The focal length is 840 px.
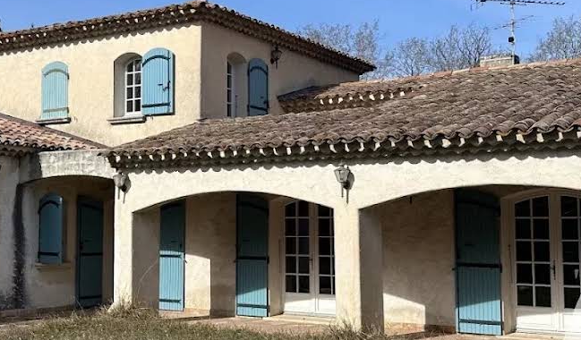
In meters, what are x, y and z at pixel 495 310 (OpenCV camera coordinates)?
(2.71, 1.87, 11.77)

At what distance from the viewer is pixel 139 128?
15.5m

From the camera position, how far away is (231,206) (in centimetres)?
1397

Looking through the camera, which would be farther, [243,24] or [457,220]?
[243,24]

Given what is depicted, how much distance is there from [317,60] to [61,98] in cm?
592

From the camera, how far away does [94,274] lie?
1505cm

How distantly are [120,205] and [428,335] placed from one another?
5017mm

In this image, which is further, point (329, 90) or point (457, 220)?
point (329, 90)

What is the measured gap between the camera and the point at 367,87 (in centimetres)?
1677

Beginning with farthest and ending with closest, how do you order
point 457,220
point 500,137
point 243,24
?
point 243,24 → point 457,220 → point 500,137

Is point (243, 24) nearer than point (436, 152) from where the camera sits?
No

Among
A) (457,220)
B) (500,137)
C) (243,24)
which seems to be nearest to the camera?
(500,137)

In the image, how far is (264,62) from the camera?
17095 millimetres

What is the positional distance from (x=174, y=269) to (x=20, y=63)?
19.6 ft

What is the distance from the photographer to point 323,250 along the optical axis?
44.4 ft

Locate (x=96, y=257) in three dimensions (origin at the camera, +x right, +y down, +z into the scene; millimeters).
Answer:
(-3539, 1597, 15090)

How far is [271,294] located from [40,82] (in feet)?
21.7

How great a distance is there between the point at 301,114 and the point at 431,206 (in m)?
2.81

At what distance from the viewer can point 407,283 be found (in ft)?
41.1

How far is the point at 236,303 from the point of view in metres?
13.7

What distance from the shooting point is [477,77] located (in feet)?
48.5

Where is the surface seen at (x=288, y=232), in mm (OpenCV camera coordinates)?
(-45, 1009, 13805)

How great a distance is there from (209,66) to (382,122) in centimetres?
458
